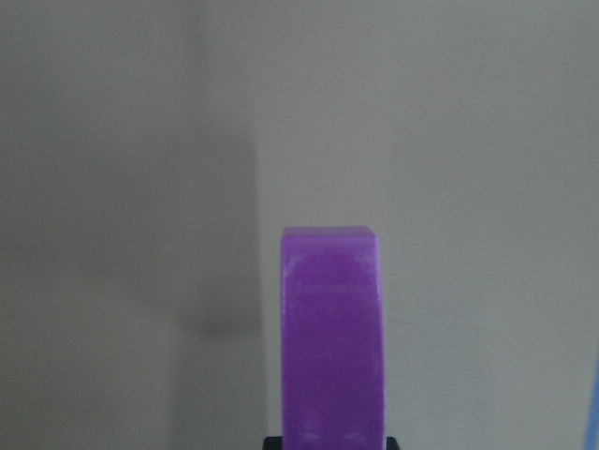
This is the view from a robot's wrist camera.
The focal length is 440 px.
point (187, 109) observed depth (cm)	20.8
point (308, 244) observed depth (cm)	13.4
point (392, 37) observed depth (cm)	21.8
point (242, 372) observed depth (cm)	23.4
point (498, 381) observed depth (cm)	26.2
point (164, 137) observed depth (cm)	20.8
